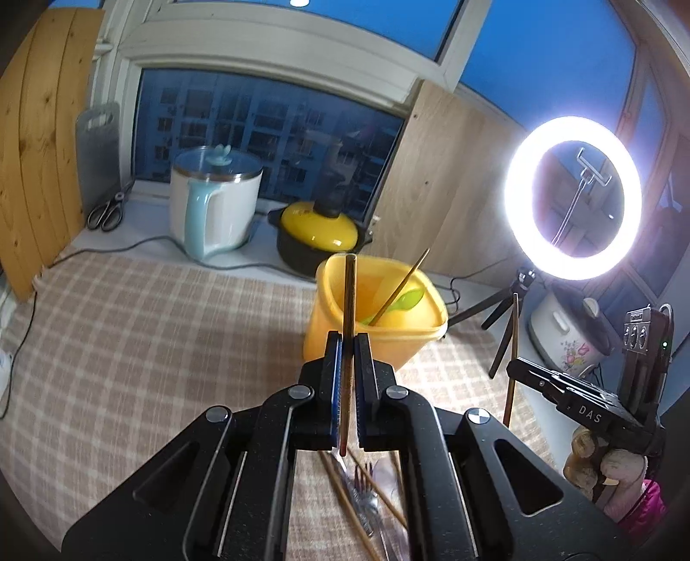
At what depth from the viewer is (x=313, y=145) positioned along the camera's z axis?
0.542 meters

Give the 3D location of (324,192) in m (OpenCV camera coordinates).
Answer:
(-0.050, -0.194, 0.620)

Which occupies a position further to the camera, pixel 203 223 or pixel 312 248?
pixel 312 248

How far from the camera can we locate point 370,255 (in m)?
0.598

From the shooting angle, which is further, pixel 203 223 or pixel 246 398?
pixel 203 223

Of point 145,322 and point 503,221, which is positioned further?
point 503,221

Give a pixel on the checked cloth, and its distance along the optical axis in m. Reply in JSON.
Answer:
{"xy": [129, 345], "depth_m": 0.245}

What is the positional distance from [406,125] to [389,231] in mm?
230

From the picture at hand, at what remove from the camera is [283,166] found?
0.562 m

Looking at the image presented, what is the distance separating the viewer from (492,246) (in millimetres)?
651

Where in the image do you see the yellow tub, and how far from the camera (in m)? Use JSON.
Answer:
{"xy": [373, 311], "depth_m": 0.368}

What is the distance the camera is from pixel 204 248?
37.3 centimetres

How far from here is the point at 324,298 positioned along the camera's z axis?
246 mm

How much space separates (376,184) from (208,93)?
45.5 cm

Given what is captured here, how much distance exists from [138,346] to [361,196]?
56.8 cm

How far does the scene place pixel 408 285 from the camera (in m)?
0.339

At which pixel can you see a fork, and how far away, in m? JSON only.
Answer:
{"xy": [364, 492], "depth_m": 0.218}

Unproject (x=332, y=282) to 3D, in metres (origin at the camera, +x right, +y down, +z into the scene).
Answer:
(-0.015, 0.010, 0.295)

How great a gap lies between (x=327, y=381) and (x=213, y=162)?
16.86 inches

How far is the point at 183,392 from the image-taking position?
239 millimetres

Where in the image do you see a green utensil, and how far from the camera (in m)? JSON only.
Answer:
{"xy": [403, 299], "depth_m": 0.339}
